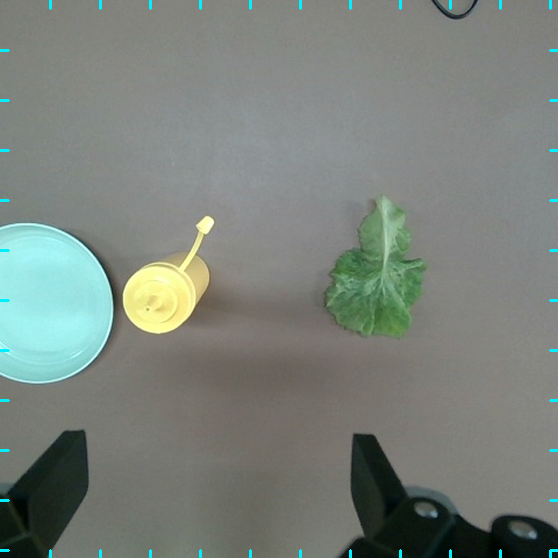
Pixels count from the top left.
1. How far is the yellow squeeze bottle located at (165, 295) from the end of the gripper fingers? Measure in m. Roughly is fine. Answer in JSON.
{"result_m": 0.24}
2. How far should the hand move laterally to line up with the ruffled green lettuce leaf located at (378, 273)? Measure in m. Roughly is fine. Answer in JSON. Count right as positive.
{"right_m": 0.17}
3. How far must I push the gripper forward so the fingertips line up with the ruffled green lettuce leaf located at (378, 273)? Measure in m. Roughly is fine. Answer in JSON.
{"result_m": 0.39}
